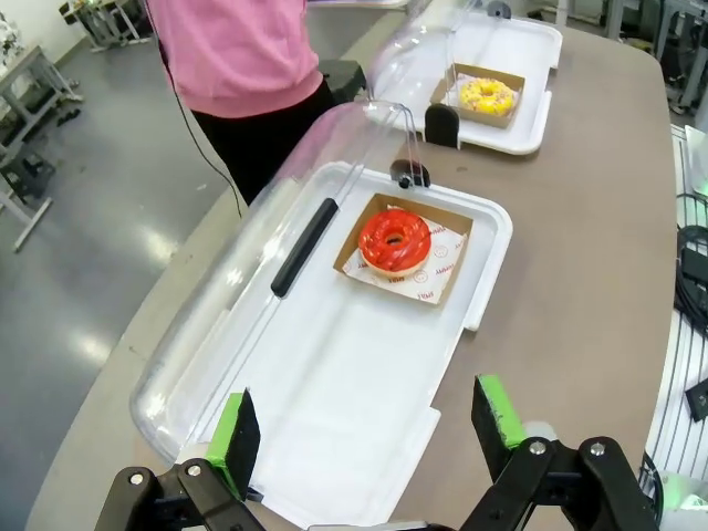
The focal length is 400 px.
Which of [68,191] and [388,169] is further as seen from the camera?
[68,191]

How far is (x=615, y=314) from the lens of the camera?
42.9 centimetres

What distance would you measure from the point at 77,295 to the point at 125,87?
2.195 meters

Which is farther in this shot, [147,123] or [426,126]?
[147,123]

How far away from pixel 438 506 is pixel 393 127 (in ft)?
1.383

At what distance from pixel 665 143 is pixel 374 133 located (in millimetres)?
567

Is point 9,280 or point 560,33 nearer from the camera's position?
point 560,33

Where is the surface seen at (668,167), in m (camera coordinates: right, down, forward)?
(0.534, -0.175, 0.514)

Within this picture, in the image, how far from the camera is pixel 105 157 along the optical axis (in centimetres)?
246.4

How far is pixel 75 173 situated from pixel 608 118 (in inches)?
127.48

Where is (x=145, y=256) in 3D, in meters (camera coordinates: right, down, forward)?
(-1.086, -0.078, 1.895)

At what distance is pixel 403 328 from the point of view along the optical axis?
0.472m

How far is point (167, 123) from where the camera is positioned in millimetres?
2462

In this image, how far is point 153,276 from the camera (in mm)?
1816

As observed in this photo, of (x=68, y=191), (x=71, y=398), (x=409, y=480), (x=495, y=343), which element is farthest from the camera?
(x=68, y=191)

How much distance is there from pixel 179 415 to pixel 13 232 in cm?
332.8

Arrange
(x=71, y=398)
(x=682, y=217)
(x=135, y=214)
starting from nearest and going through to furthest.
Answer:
(x=682, y=217) → (x=71, y=398) → (x=135, y=214)

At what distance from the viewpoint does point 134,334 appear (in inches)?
65.37

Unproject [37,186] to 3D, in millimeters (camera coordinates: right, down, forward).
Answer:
(-2514, -671, 2417)

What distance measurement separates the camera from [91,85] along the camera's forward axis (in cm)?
329.6

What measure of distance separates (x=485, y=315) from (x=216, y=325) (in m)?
0.309

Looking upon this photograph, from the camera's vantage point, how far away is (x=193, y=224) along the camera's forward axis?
1931mm

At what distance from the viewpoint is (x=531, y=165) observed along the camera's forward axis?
22.09 inches
